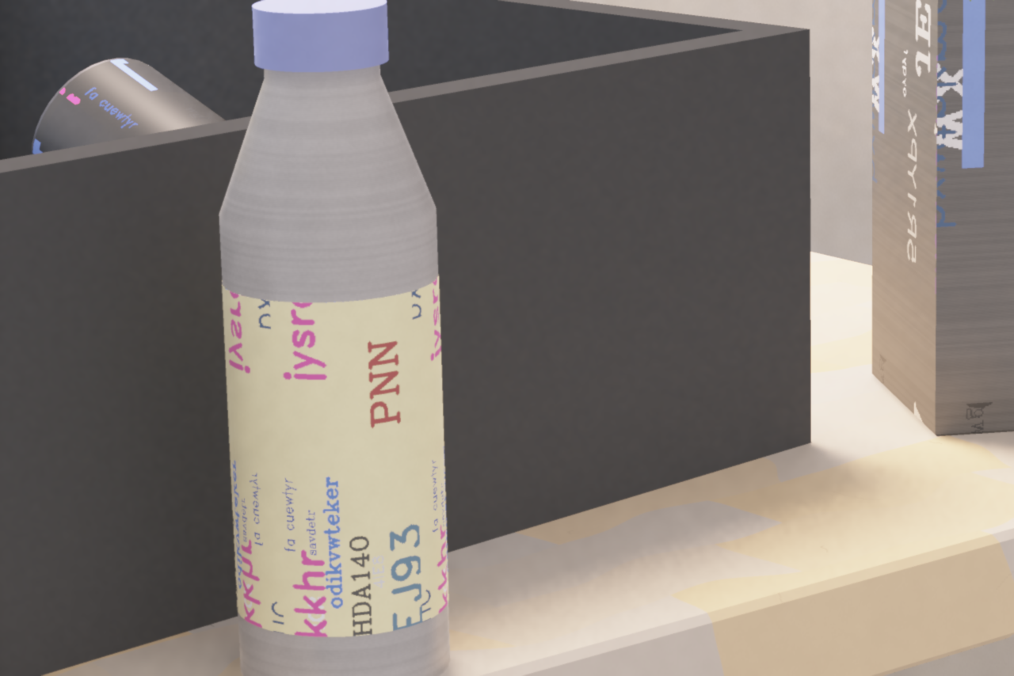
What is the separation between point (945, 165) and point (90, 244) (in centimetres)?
28.0

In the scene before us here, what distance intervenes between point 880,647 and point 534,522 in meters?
0.10

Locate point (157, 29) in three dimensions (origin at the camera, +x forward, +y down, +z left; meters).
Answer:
(1.112, -0.105, 0.119)

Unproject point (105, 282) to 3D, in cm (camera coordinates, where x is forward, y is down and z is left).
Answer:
(75.8, -1.3, 9.3)

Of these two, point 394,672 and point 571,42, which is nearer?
point 394,672

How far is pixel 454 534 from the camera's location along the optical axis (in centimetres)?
84.8

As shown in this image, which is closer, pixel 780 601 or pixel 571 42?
pixel 780 601

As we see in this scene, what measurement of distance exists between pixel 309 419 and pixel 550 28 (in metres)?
0.27

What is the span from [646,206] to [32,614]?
21.4 centimetres

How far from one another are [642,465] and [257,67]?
0.25 m

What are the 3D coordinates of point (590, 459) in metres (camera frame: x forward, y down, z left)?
(0.878, 0.033, -0.022)

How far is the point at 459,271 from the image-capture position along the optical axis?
83.4 centimetres

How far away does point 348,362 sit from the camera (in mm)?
724

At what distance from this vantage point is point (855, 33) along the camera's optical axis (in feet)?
4.20

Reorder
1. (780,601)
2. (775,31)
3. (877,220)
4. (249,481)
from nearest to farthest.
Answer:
(249,481) → (780,601) → (775,31) → (877,220)

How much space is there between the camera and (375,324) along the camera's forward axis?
724 mm

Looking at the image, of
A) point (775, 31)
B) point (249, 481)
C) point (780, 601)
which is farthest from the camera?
point (775, 31)

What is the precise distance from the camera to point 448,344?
0.84m

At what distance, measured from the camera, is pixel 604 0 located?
1403mm

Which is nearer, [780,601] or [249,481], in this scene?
[249,481]

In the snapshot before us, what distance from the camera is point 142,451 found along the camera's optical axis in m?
0.77

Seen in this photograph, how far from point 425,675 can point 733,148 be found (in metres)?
0.21

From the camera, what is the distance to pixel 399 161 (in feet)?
2.39
